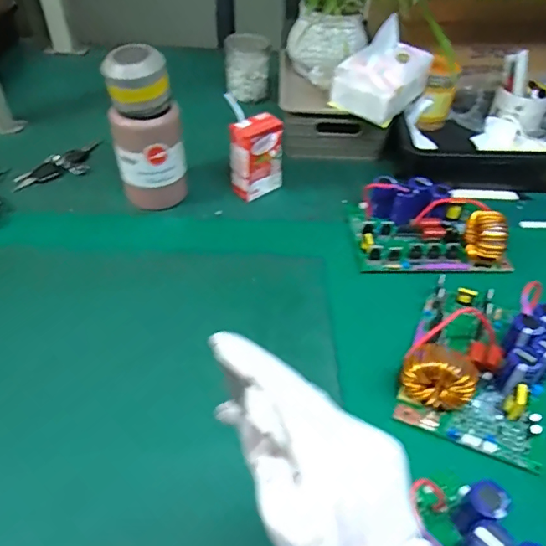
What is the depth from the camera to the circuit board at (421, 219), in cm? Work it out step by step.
Opposite edges: (348, 224), (508, 226)
True size parallel to the image plane ≈ 21.2 cm
Apparent size = √((508 − 348)² + (226 − 224)²) = 160 px
Focal length ≈ 490 px
Distance from the camera = focal length × true size ÷ apparent size = 490 × 21.2 ÷ 160 = 64.9 cm
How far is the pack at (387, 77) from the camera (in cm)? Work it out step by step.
Opposite edges: (347, 112), (415, 47)
True size parallel to the image plane ≈ 14.2 cm
Apparent size = √((415 − 347)² + (112 − 47)²) = 94 px
Distance from the camera = focal length × true size ÷ apparent size = 490 × 14.2 ÷ 94 = 74.0 cm
